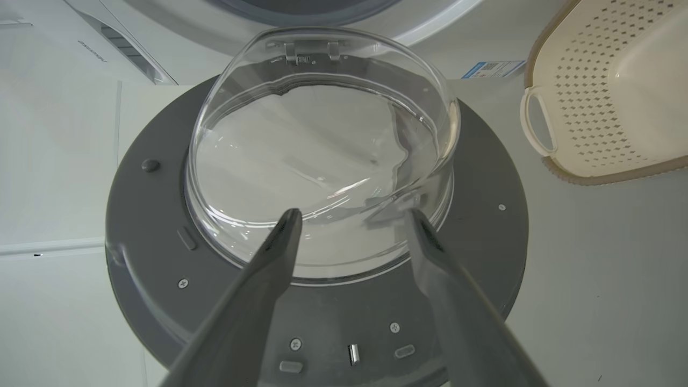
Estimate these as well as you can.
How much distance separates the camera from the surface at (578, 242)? Close to 49.1 cm.
